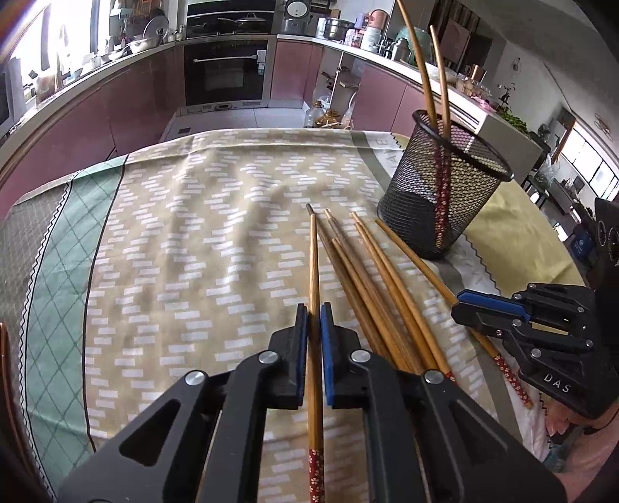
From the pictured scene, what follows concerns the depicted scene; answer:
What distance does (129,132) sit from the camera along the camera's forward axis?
848mm

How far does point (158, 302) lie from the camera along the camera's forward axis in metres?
0.127

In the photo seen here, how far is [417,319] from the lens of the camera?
0.480ft

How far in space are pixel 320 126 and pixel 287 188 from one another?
1.444m

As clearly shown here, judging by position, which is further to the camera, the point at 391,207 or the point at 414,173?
the point at 391,207

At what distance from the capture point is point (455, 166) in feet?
0.410

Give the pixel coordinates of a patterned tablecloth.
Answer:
[174,240]

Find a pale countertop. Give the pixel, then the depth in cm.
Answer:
(382, 64), 85.4 cm

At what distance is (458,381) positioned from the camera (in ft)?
0.413

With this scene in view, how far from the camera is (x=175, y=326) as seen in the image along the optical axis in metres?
0.121

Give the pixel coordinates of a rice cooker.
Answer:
(295, 15)

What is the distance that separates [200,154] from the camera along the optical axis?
0.214 metres

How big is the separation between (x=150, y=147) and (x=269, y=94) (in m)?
2.255

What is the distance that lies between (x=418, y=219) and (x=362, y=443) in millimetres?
158

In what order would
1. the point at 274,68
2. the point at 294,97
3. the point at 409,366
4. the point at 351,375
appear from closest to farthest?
1. the point at 351,375
2. the point at 409,366
3. the point at 274,68
4. the point at 294,97

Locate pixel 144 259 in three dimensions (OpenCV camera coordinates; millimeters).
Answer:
(-122, 6, 141)

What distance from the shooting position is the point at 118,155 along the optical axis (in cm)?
75.4

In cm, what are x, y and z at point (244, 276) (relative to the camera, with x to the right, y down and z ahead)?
(-4.4, 1.7, 15.0)

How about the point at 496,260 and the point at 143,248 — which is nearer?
the point at 143,248

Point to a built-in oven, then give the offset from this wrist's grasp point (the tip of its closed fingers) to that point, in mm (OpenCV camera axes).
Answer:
(226, 71), offset (-782, -1665, 1493)

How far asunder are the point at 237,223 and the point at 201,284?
5.6 cm
